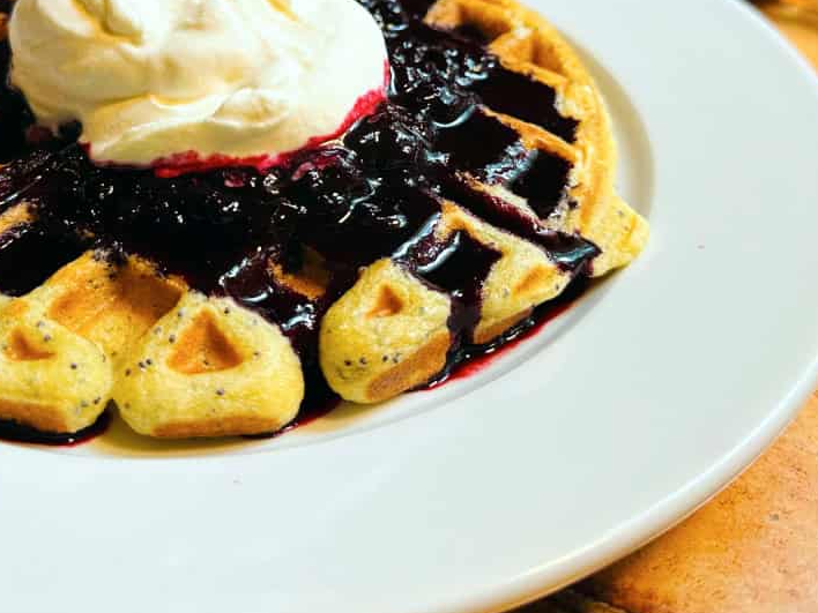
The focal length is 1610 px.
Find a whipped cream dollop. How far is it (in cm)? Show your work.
Position in the image: (192, 49)
Endpoints: (9, 35), (386, 62)
Size in the image = √((386 − 9)² + (62 − 35)²) = 378 px
Real size ≈ 7.8 cm
Distance from the camera = focal length × real size ÷ size in the image = 1610 × 7.8 ÷ 378 = 33.2 cm
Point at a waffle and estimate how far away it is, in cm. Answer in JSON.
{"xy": [125, 312], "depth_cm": 31.3}
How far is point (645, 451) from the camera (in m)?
0.267
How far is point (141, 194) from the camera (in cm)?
31.8
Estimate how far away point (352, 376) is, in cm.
29.1
